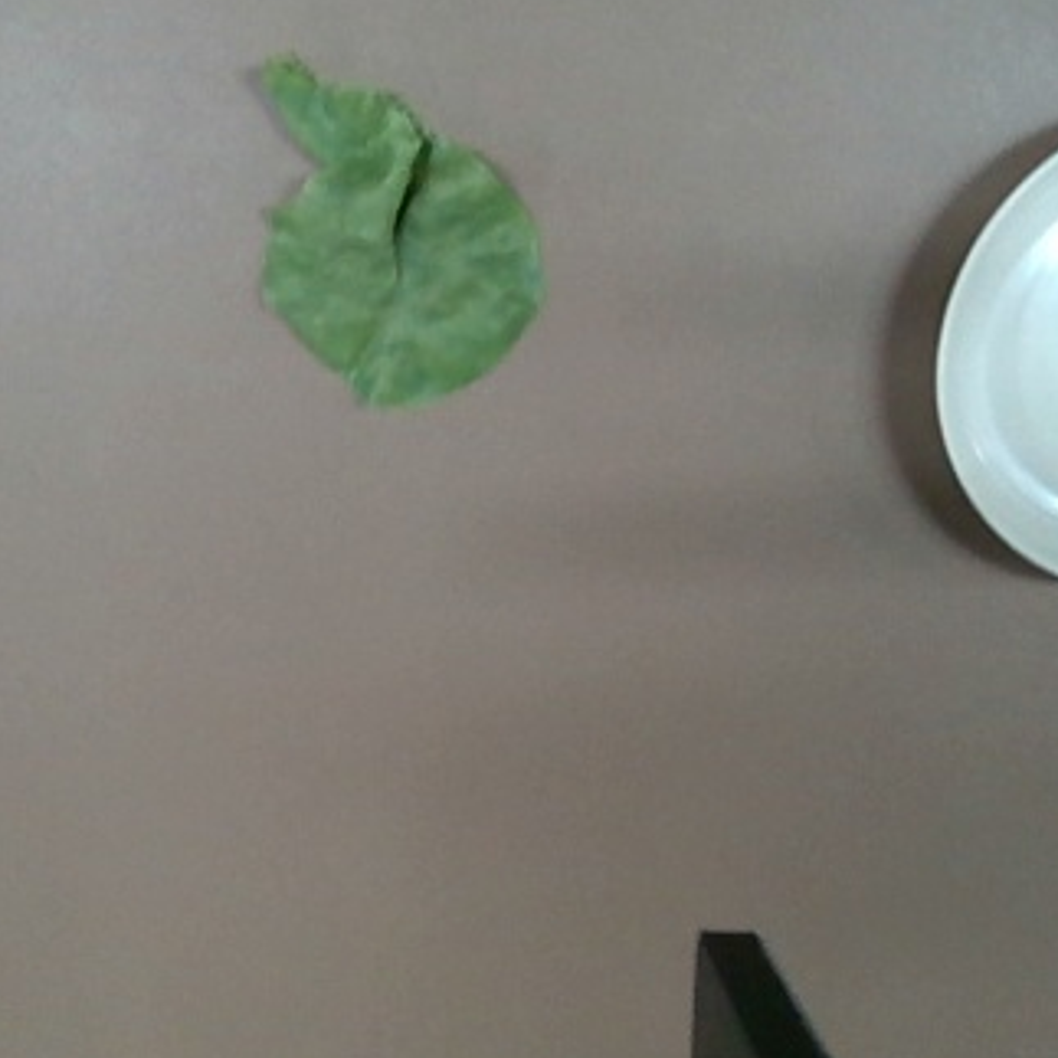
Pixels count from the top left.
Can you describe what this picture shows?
A folded green leaf sits on a plain greyish-brown surface, with part of a round white dish at the right and a dark gripper tip at the bottom.
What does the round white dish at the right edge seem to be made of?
Glazed ceramic or smooth plastic
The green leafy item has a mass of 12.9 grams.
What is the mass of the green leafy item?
12.9 grams
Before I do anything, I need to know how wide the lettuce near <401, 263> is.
4.2 inches
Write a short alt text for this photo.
A crumpled green leaf lies on a plain surface near the edge of a white dish.
